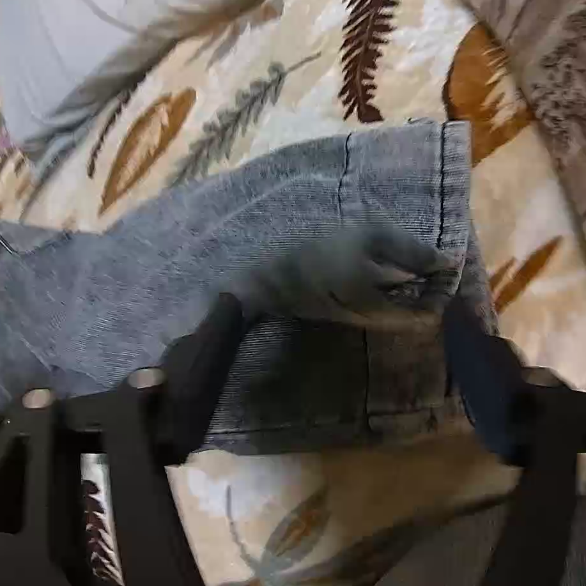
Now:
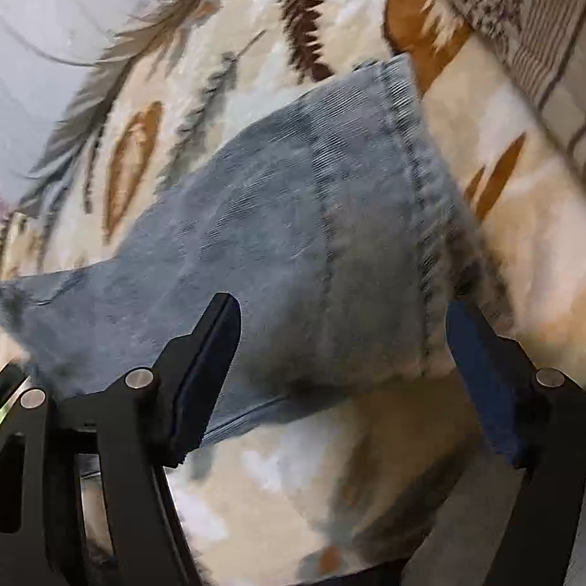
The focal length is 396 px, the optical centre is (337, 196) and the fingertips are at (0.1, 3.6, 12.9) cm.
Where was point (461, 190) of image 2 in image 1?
[486, 275]
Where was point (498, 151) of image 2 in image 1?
[531, 247]
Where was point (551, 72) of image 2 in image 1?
out of view
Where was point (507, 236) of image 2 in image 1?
[518, 331]
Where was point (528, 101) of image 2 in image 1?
[573, 207]
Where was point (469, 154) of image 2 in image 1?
[502, 241]
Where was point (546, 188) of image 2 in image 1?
[568, 296]
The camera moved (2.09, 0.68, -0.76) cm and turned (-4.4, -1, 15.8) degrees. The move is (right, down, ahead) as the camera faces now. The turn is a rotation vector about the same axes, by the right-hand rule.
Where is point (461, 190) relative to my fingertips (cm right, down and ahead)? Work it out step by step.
In image 1: (486, 275)
Lens distortion: too large to triangulate
Depth by eye ≈ 19.1 cm
Right of the camera = (x − centre x) × depth ÷ focal length = (461 − 337) × 19.1 ÷ 396 = 6.0 cm
Down from the camera = (y − centre y) × depth ÷ focal length = (190 − 196) × 19.1 ÷ 396 = -0.3 cm
From the fingertips = (right, down, depth) − fingertips = (6.0, -0.3, 19.1) − (0.1, 3.6, 12.9) = (5.9, -3.9, 6.2) cm
Between the fingers? no
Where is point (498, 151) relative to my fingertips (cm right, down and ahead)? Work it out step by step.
In image 1: (531, 247)
Lens distortion: too large to triangulate
Depth by eye ≈ 19.0 cm
Right of the camera ≈ 8.2 cm
Down from the camera ≈ -2.3 cm
From the fingertips = (right, down, depth) − fingertips = (8.2, -2.3, 19.0) − (0.1, 3.6, 12.9) = (8.1, -5.9, 6.1) cm
Between the fingers? no
